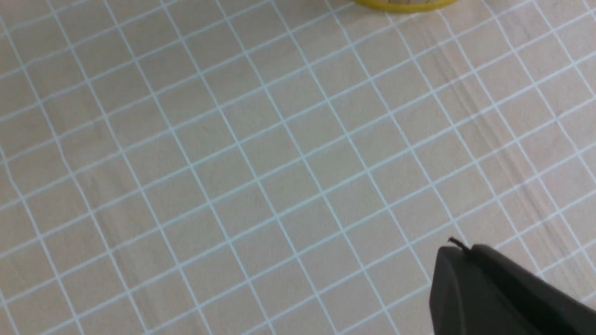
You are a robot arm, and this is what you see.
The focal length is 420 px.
Q: distance from camera to the spot at pixel (203, 215) (metres)? Roughly is fine.
A: 0.38
Q: What's the depth to the spot at pixel (333, 123) (metres)? Roughly is fine.
A: 0.40
Q: If you measured straight from the spot at pixel (560, 184) to the spot at pixel (497, 295) with a ruler, what would you get (metres)? Roughly is fine.
A: 0.38
Q: Determine the distance from the spot at pixel (500, 57) to the spot at pixel (333, 123). Measure in metres. Roughly is fine.
A: 0.19
Q: How far back from the lens is the spot at pixel (500, 57) (metres)? Roughly is fine.
A: 0.43
Q: Depth reading at the spot at pixel (567, 202) (metres)? Roughly is fine.
A: 0.41
